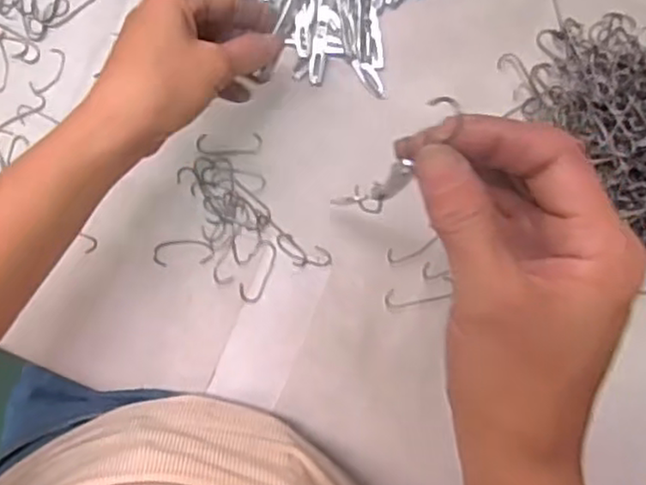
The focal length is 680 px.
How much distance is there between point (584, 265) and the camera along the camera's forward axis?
0.22 meters

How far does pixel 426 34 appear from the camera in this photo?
470 mm

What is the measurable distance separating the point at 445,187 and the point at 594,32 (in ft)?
1.04

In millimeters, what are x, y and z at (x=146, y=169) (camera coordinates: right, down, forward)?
(-118, -48, 437)

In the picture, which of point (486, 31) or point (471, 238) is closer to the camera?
point (471, 238)

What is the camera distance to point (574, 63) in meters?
0.48

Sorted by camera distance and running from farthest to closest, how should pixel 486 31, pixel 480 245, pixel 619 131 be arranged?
pixel 486 31 > pixel 619 131 > pixel 480 245

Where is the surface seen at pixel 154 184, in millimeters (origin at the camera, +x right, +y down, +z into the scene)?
(-112, -39, 438)

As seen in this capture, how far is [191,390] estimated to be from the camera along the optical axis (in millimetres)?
441

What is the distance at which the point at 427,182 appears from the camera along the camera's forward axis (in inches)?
8.93

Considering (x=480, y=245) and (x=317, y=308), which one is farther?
(x=317, y=308)

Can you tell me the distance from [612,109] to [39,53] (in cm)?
36.1

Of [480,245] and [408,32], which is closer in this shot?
[480,245]

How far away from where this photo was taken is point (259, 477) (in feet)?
1.13

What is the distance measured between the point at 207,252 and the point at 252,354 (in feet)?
0.24

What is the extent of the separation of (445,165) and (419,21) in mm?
274

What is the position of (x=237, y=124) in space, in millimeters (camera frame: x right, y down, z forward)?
(-58, -79, 448)

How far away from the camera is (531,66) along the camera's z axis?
0.48m

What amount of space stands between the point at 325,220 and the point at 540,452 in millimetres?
254

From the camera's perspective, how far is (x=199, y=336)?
44.2 cm

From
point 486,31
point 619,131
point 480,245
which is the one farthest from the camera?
point 486,31

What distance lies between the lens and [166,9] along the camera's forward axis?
1.055 feet

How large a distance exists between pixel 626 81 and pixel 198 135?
266 millimetres
